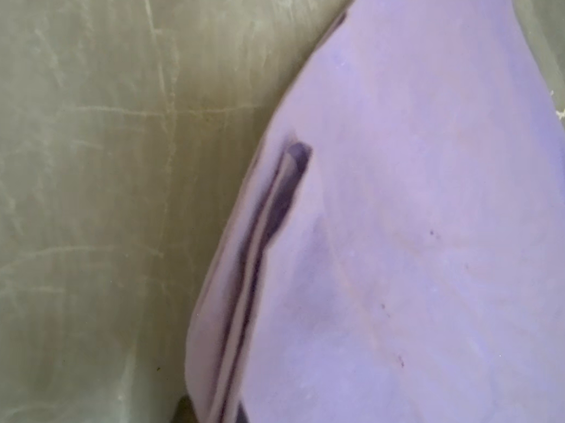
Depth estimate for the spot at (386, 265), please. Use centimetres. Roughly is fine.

17 cm

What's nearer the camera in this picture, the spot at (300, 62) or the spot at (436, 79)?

the spot at (300, 62)

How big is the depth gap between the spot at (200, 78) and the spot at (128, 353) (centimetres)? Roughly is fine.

2 cm

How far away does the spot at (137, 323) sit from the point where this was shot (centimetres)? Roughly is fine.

12 cm

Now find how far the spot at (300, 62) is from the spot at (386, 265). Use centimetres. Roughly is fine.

9 cm

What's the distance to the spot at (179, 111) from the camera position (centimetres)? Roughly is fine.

13 cm

